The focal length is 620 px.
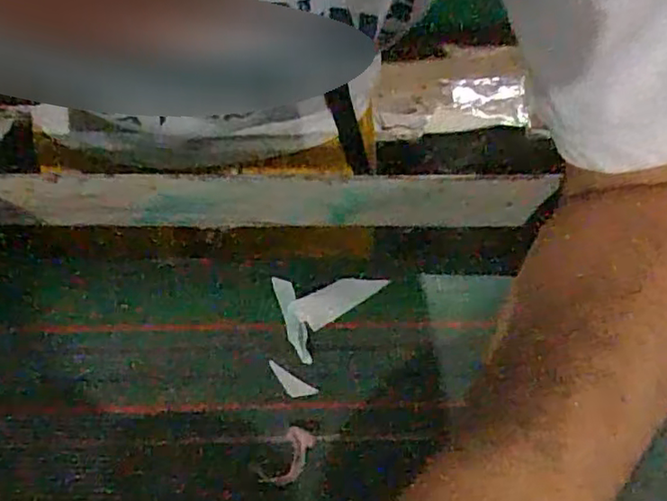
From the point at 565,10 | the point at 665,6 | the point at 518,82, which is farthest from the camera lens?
the point at 518,82

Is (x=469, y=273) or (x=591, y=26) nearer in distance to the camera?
(x=591, y=26)

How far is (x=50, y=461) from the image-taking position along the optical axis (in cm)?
27.1

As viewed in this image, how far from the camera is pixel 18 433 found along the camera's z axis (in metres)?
0.272

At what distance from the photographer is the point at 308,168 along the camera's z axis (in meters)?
0.381

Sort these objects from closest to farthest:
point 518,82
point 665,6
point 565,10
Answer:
1. point 665,6
2. point 565,10
3. point 518,82

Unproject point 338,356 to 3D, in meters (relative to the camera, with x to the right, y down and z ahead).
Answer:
(0.003, 0.052, 0.306)

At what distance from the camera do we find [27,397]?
0.924 ft

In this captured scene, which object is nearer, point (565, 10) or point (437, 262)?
point (565, 10)

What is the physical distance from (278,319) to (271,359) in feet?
0.077

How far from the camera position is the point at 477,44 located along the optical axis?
33.3 cm

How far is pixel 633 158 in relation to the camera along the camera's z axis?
0.902ft

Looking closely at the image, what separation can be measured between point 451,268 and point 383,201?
0.068 m

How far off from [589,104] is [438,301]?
0.399ft

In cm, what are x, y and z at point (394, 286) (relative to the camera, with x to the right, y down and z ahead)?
(3.4, 2.0, 34.2)

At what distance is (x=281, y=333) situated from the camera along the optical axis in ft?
1.038

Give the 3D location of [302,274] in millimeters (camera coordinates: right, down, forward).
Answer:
(-17, 13, 345)

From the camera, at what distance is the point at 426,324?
1.067 feet

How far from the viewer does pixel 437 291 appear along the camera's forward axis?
13.23 inches

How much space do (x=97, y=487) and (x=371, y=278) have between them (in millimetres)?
169

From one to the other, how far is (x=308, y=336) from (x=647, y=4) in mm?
207

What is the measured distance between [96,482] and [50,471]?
0.066 feet
